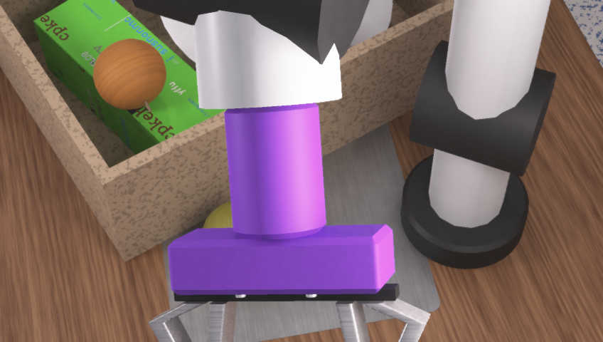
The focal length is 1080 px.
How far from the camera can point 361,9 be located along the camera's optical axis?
0.512 m

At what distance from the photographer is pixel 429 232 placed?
93.8 centimetres

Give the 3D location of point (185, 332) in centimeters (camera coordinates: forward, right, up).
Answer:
(53.3, -5.7, -8.0)

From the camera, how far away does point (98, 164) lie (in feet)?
2.891

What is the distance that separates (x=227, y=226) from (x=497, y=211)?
0.235 meters

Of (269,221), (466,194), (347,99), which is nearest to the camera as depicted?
(269,221)

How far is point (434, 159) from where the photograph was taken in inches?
36.11

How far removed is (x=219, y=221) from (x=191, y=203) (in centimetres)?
5.4

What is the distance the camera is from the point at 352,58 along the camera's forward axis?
945mm

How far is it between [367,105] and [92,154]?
268 millimetres

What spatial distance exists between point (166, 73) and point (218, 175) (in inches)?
4.01

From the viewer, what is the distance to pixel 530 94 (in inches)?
31.96

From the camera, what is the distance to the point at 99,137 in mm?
1046

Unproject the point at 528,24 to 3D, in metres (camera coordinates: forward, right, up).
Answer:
(0.736, 0.155, 0.100)

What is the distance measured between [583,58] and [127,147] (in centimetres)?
46.8

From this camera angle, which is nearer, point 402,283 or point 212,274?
point 212,274

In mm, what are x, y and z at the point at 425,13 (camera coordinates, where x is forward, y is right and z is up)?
(975, 112, 142)

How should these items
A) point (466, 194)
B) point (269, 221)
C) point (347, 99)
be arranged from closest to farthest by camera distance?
point (269, 221) → point (466, 194) → point (347, 99)

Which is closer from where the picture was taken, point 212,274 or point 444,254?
point 212,274

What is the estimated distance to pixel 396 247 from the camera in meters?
0.970

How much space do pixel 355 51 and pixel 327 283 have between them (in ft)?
1.612

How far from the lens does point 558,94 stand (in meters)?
1.072
